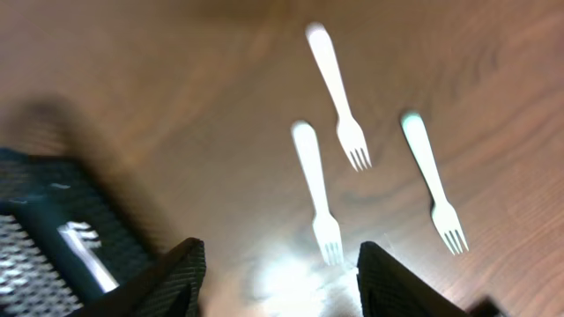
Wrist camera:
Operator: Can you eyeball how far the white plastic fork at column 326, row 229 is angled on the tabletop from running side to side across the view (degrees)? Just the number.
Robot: 77
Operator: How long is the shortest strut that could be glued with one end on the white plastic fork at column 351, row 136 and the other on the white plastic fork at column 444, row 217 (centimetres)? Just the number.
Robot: 4.1
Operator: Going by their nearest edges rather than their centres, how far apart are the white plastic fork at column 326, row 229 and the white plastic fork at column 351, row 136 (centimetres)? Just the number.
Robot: 2.3
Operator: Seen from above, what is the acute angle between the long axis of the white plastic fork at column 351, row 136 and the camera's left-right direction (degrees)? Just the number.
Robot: 70
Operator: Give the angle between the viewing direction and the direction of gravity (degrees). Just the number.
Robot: 7
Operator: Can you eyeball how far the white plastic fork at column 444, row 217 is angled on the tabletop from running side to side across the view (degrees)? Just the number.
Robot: 68
